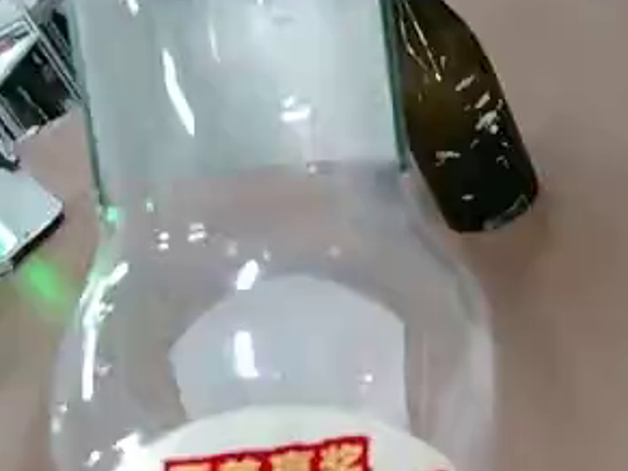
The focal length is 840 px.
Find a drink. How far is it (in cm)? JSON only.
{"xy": [272, 387], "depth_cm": 9.4}
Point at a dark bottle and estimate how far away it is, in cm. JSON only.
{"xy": [458, 124], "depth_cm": 62.9}
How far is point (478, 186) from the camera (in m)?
0.658
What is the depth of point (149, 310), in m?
0.099
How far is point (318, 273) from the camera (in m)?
0.101
